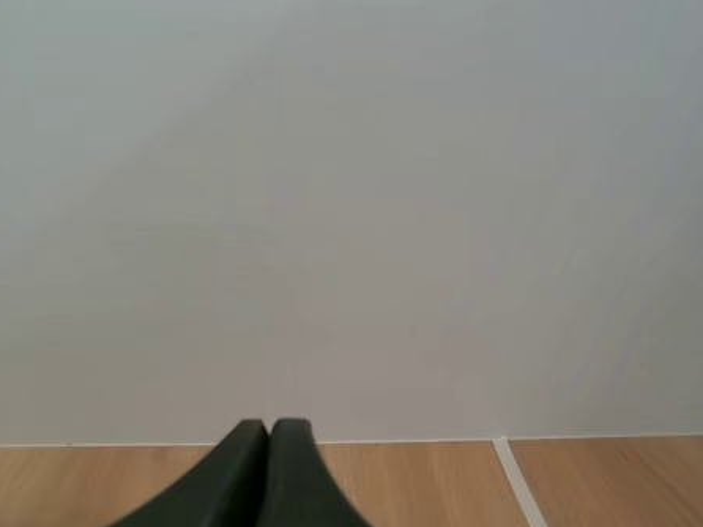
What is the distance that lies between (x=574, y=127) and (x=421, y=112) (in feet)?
0.33

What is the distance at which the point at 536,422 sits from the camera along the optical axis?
501 millimetres

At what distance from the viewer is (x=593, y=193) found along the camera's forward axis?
42.1cm

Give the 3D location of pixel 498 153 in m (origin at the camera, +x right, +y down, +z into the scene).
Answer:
(0.097, -0.072, 0.408)

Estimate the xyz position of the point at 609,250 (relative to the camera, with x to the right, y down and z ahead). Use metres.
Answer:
(0.184, -0.009, 0.439)

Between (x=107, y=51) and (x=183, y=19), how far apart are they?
5.2 cm

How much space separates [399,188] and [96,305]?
23.6 cm

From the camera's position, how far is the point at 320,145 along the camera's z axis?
403 mm

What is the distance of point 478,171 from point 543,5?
106 mm

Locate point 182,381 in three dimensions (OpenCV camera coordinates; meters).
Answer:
(-0.133, 0.092, 0.473)

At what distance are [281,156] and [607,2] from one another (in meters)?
0.22

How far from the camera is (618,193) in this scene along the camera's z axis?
0.42 m

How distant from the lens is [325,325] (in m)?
0.46

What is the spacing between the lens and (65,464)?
0.45 meters

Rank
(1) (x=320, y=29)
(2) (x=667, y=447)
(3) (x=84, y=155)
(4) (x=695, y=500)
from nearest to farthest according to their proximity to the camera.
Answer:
(1) (x=320, y=29) → (3) (x=84, y=155) → (4) (x=695, y=500) → (2) (x=667, y=447)

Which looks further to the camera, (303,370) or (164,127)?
(303,370)

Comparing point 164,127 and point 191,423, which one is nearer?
point 164,127

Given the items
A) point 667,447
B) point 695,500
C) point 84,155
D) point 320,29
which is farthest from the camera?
point 667,447

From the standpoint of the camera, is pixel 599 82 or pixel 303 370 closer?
pixel 599 82

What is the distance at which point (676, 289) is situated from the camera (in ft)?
1.49

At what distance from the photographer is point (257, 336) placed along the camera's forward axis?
0.46 meters

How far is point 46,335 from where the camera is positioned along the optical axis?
0.45m

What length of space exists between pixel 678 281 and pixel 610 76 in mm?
164
